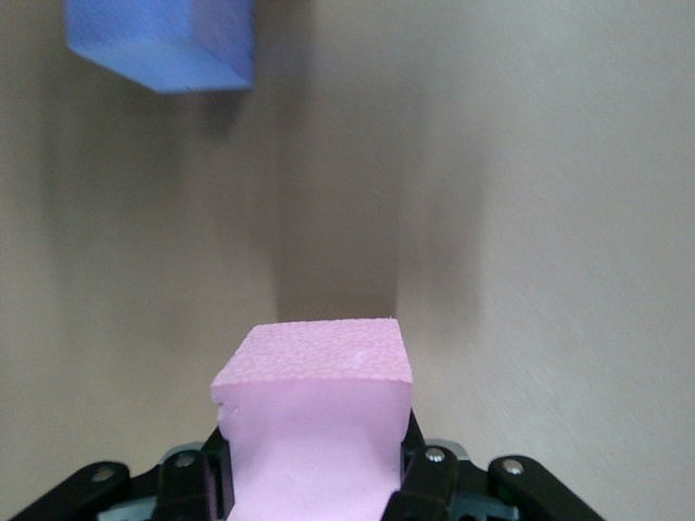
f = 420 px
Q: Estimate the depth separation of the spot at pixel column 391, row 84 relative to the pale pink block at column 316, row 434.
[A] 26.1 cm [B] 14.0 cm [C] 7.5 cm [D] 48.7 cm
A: [C]
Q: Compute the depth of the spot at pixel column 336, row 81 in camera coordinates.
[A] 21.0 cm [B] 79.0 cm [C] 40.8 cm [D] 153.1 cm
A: [A]
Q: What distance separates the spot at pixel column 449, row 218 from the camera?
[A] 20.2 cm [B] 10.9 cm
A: [A]
